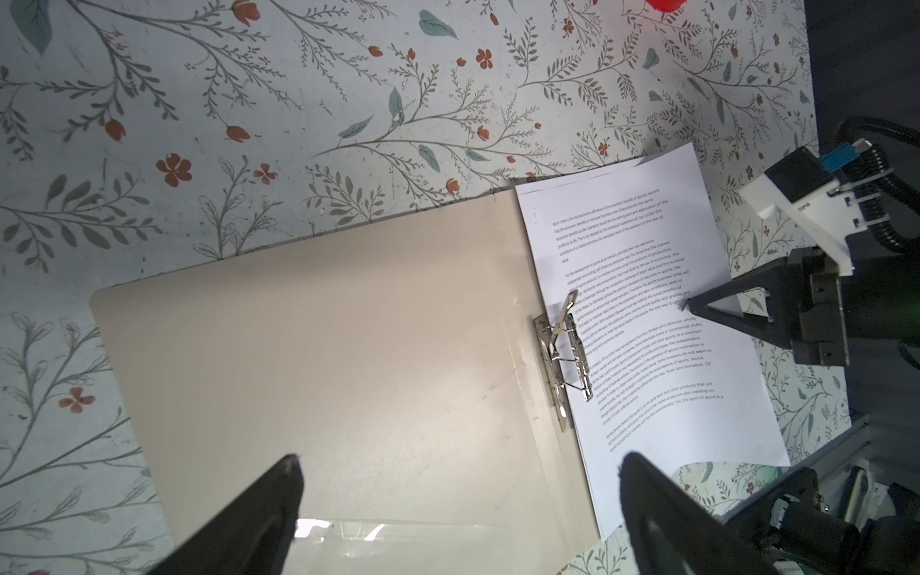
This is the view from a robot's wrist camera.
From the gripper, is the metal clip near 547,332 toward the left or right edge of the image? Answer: Right.
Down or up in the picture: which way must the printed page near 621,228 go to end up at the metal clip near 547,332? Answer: Down.
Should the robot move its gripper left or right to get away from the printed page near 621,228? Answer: Left.
